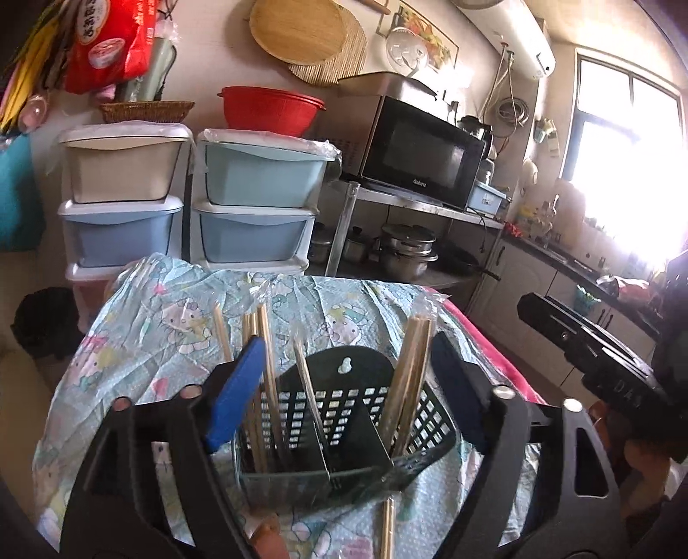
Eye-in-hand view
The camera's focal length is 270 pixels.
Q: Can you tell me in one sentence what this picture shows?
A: A black gripper reaches toward a dark green utensil holder with chopsticks in it on a cloth-covered table in a kitchen, with storage bins and a microwave behind.
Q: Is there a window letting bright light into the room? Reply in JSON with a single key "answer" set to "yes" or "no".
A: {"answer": "yes"}
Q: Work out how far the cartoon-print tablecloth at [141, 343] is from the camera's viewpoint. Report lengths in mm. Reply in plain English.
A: The scene depth at the cartoon-print tablecloth at [141, 343] is 294 mm.
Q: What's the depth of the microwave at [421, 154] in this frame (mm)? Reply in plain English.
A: The microwave at [421, 154] sits 711 mm from the camera.
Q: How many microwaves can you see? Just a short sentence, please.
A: There is one microwave.
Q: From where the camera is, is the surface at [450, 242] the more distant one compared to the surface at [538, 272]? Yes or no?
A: yes
